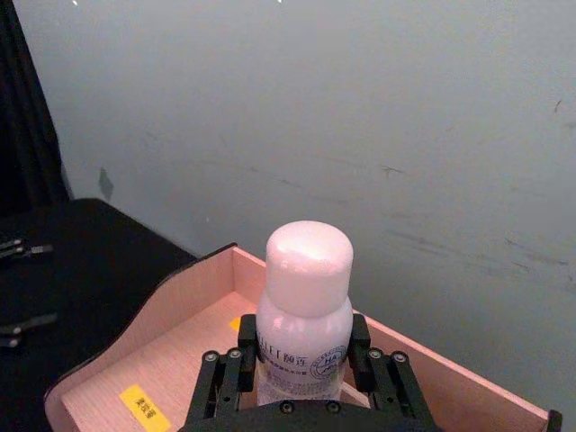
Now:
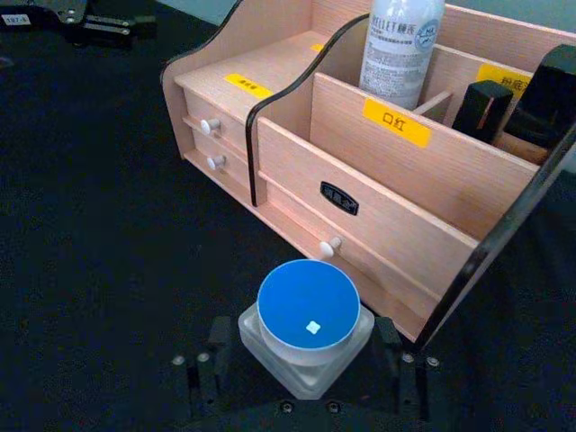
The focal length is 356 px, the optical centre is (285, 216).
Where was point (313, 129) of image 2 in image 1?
out of view
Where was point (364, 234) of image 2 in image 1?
out of view
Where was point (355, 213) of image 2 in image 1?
out of view
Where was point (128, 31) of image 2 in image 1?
[15, 341]
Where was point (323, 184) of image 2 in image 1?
out of view
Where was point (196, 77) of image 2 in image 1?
[88, 397]
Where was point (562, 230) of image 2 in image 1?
out of view
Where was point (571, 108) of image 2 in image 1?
out of view
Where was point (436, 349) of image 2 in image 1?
out of view
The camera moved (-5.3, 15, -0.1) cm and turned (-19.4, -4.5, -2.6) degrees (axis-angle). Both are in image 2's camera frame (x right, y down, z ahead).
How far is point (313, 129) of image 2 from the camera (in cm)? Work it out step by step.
Same point in image 1: out of view, so can't triangulate
Depth: about 29.2 cm
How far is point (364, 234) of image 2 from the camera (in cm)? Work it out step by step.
Same point in image 1: out of view, so can't triangulate
Depth: about 22.0 cm
